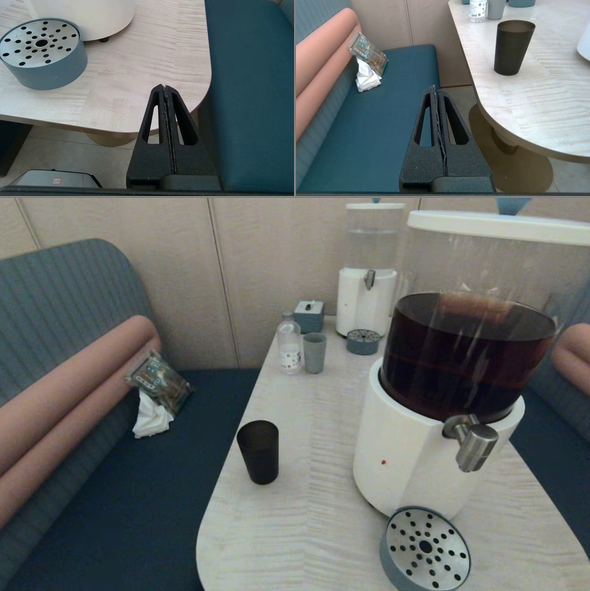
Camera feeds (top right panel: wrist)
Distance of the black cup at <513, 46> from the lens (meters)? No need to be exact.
0.40 m
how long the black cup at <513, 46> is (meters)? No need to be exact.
0.13 m
